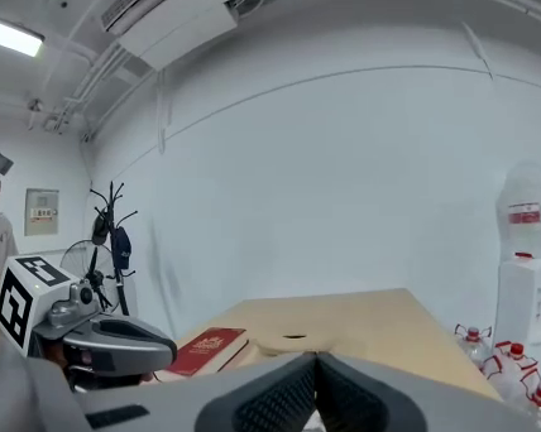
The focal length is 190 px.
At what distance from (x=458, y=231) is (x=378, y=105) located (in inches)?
34.31

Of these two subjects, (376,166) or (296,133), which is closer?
(376,166)

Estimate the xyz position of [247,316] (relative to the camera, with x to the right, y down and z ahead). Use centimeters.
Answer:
(-13.2, 48.4, 86.5)

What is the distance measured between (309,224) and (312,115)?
2.242 ft

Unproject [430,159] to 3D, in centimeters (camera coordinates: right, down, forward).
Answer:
(84.9, -36.3, 83.5)

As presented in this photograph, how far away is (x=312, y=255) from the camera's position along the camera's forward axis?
41.42 inches

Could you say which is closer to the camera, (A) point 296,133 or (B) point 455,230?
(B) point 455,230

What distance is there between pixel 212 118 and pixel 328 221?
120.1cm

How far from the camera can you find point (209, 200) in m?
1.409

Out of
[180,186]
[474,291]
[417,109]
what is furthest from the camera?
[180,186]

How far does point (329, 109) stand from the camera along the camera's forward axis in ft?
3.659

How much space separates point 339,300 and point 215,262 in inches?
34.97

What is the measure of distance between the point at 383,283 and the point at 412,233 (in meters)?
0.324

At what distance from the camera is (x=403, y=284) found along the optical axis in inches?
32.03

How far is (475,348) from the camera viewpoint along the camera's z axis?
1.416ft

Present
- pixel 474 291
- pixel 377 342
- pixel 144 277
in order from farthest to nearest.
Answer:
1. pixel 144 277
2. pixel 474 291
3. pixel 377 342

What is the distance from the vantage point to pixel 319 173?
109.2 cm

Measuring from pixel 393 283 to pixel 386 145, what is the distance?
0.782 metres

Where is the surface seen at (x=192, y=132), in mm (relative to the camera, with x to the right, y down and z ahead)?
(-644, -694, 1575)

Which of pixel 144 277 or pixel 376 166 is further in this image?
pixel 144 277

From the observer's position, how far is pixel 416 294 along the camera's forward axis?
0.774 m

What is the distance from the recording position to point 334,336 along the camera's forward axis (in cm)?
36.7

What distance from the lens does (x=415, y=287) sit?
0.783m
